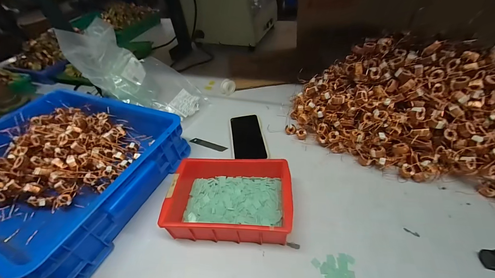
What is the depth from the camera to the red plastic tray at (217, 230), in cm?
37.2
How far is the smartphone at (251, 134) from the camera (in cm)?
52.2
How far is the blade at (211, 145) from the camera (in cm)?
52.8
